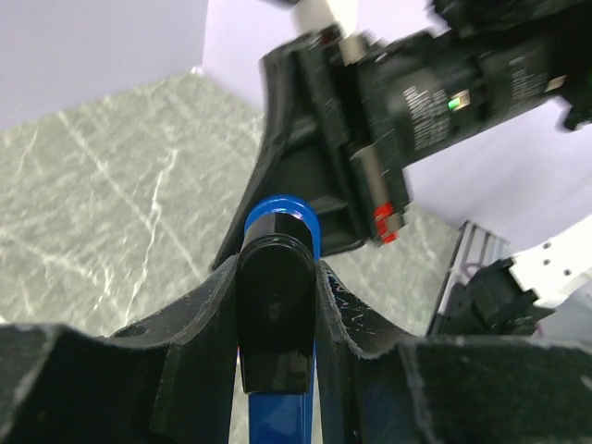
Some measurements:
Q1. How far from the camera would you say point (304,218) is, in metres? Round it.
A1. 0.16 m.

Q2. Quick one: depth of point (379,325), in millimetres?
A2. 83 mm.

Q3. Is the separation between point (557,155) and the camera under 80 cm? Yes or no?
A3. Yes.

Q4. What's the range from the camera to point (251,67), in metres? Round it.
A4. 0.80 m.

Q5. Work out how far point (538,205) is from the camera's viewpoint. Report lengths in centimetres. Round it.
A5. 66 cm.

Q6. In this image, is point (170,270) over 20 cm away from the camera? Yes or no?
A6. Yes.

